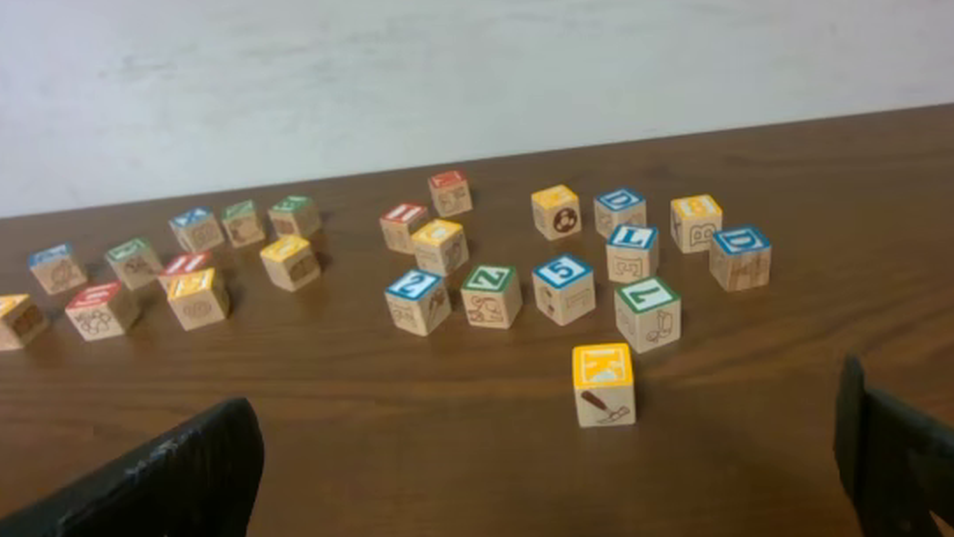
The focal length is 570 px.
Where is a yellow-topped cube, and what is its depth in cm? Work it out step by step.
Position in the image: (601, 361)
Endpoints: (600, 346), (606, 425)
Size in pixels = √((606 − 600)² + (425 − 346)²) = 79 px
True size ≈ 4.0 cm
Depth = focal length × true size ÷ size in pixels = 570 × 4.0 ÷ 79 = 28.9 cm
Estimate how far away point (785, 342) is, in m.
0.333
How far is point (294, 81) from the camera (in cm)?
58.0
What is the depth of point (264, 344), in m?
0.399
